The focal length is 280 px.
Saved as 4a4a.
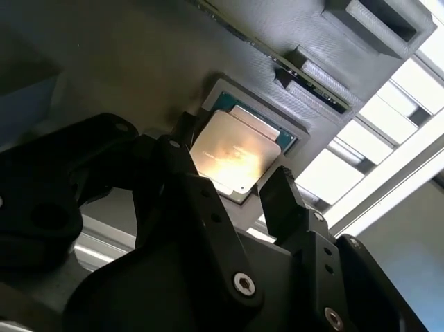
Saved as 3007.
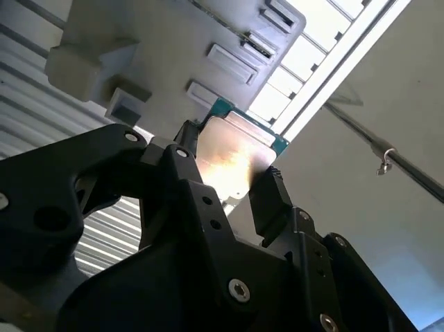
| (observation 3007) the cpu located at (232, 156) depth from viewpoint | 144mm |
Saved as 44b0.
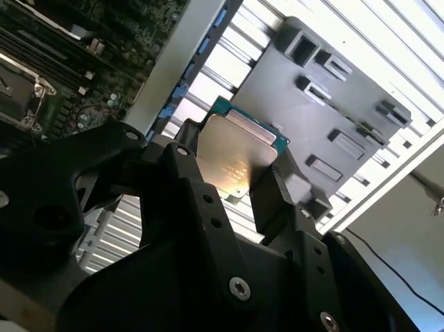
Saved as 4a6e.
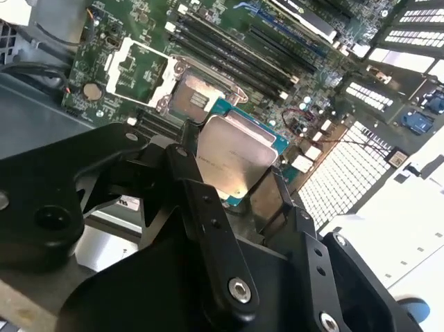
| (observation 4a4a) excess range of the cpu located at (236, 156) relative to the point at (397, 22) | 38mm |
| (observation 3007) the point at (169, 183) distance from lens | 95mm |
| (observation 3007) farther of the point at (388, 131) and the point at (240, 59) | the point at (388, 131) |
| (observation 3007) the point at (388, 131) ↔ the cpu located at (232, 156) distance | 1346mm |
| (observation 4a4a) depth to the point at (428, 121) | 158mm |
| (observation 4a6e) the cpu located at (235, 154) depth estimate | 143mm |
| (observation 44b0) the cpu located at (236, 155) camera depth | 138mm |
